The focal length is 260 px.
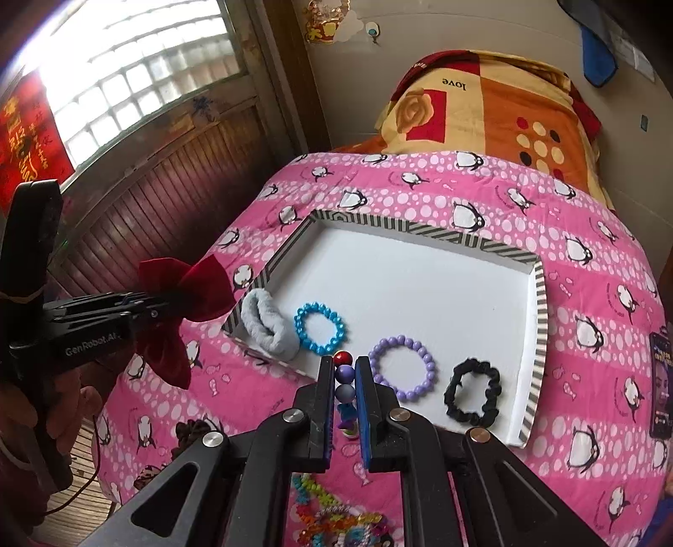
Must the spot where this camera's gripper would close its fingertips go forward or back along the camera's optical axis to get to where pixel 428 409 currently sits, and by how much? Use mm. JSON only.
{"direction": "forward", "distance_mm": 83}

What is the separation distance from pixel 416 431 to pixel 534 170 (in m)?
0.496

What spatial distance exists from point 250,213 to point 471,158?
16.53 inches

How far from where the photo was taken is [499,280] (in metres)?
0.275

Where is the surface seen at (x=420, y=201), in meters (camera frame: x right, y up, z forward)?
(0.128, 0.151, 0.373)

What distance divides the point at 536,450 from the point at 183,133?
0.740 m

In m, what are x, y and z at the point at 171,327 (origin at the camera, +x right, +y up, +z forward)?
(-0.127, -0.022, 0.167)

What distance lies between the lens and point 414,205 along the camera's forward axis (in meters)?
0.374

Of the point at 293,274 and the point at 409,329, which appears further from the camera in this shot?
the point at 293,274

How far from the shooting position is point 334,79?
1.899ft

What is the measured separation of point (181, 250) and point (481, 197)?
1.970 ft

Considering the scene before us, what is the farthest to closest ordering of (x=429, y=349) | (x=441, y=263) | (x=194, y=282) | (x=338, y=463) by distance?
(x=441, y=263) → (x=429, y=349) → (x=338, y=463) → (x=194, y=282)

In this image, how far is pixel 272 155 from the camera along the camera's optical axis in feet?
2.133

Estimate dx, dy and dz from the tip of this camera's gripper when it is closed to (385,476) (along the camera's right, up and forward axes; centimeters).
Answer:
(4.0, -11.8, 5.6)

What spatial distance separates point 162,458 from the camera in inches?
8.50

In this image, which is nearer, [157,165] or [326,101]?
[157,165]

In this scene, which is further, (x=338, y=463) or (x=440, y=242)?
(x=440, y=242)

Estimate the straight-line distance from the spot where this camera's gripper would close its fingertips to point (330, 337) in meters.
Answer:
0.150

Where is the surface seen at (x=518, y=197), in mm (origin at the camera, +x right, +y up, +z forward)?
(296, 165, 328)

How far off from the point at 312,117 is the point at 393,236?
0.610 meters

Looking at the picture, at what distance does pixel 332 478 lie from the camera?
0.192 metres

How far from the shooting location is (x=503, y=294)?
10.38 inches

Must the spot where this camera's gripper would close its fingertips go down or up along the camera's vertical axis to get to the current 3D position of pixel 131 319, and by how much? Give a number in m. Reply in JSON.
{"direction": "up", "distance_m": 0.025}

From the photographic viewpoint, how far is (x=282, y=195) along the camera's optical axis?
458mm

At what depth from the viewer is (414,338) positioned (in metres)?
0.258

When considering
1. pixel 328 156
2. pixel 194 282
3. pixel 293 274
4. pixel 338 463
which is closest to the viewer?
pixel 194 282

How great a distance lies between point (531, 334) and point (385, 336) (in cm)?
16.4
